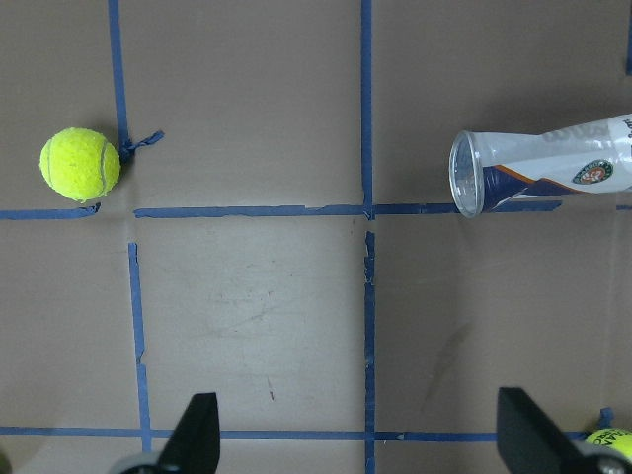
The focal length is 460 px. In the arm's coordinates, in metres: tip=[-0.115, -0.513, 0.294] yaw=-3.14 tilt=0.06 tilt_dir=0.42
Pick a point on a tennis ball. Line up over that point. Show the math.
Tennis ball: at (80, 165)
Going straight down, the gripper lands at: (347, 257)
Offset right in the image ≈ -0.234 m
Offset up in the image ≈ 0.091 m
Image right, in the arm's axes = (cos(yaw), sin(yaw)) = (cos(-3.14), sin(-3.14)) = (-1.000, -0.002)
Image up, in the arm's axes = (-sin(yaw), cos(yaw)) = (0.002, -1.000)
Move = offset right × image right + offset up × image up = -0.234 × (-1.000, -0.002) + 0.091 × (0.002, -1.000) = (0.234, -0.091) m
New position = tip + move = (-0.115, -0.513) + (0.234, -0.091) = (0.119, -0.604) m
Distance to move = √(0.234² + (-0.091)²) = 0.251 m
Already lined up (within 0.02 m)? 0.251 ≥ 0.02, so no
